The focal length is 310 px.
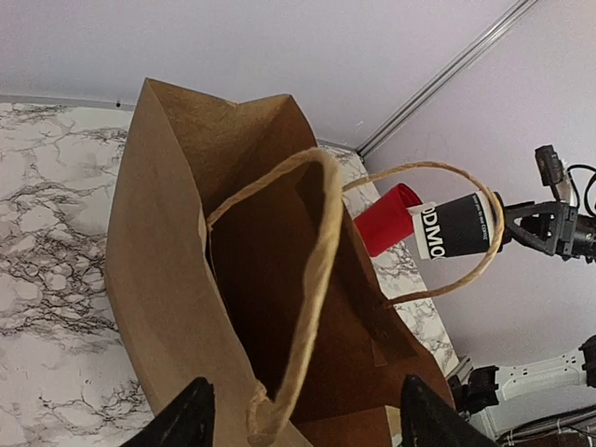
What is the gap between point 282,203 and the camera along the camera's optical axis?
25.6cm

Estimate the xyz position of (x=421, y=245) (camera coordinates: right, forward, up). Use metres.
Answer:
(0.150, 0.383, -0.020)

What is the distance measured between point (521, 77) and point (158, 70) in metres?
0.88

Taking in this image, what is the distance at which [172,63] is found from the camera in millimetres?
506

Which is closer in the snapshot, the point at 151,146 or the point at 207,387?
the point at 207,387

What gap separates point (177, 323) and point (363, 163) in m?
0.93

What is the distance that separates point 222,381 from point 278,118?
18.2 centimetres

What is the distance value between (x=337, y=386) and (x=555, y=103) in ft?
2.73

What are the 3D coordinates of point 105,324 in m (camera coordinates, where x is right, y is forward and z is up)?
(-0.246, 0.326, -0.118)

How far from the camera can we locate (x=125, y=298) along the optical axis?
0.26 meters

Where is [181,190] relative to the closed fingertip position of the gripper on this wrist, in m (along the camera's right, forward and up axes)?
(-0.060, 0.051, 0.072)

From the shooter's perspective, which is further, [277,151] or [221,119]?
[277,151]

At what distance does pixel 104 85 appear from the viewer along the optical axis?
473mm

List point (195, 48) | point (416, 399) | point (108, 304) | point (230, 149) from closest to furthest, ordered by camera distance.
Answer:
point (416, 399), point (230, 149), point (108, 304), point (195, 48)

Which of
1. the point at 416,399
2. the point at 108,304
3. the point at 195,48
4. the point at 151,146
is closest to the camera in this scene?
the point at 416,399

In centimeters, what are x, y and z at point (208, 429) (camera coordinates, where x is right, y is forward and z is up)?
(-3.1, 8.4, -6.4)

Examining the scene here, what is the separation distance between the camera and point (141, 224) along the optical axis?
0.621 feet

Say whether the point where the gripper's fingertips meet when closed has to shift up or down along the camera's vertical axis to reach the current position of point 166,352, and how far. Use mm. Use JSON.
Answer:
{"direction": "down", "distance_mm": 38}

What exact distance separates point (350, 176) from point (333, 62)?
325 millimetres

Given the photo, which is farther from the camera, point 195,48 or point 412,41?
point 412,41

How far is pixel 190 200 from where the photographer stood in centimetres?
14.0

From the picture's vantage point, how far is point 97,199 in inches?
15.73

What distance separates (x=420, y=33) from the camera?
636 millimetres

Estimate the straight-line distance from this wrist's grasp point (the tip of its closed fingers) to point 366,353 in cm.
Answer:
13.1

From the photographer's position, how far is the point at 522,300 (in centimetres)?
66.0

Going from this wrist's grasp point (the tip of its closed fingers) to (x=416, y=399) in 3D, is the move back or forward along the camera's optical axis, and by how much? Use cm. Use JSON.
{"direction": "back", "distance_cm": 1.7}

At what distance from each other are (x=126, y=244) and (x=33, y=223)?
24.7 cm
